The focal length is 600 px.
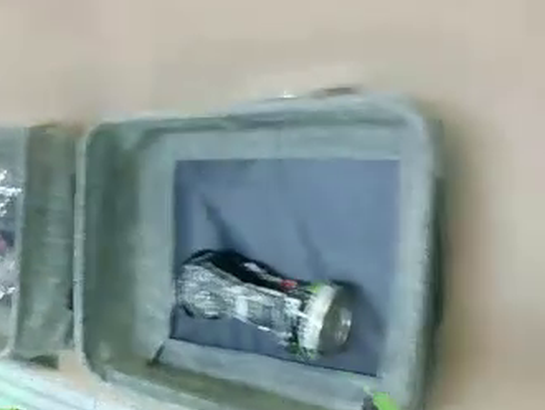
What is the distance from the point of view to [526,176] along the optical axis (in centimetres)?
38.7

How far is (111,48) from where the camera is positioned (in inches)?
22.80

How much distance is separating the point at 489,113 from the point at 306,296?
0.18 meters

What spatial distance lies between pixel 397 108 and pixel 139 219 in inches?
10.94

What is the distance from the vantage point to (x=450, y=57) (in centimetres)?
41.3

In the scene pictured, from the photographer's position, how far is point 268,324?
1.412ft

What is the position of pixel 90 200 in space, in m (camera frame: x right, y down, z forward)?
(-0.151, -0.005, 0.483)

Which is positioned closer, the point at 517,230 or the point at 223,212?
the point at 517,230

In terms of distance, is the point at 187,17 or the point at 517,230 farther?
the point at 187,17

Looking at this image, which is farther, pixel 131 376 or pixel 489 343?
pixel 131 376

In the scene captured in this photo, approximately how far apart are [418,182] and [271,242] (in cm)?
16.3

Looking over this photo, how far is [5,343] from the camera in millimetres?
562

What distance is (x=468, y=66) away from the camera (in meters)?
0.41

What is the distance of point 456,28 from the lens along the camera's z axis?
0.41 m

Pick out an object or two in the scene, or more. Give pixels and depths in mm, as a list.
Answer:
- dark can (265, 301): 432 mm
- basket (121, 247): 525 mm

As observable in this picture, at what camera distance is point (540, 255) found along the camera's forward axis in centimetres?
38.1

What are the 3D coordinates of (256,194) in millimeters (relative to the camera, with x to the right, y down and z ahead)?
(-12, -9, 483)

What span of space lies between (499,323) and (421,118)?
15.6 cm
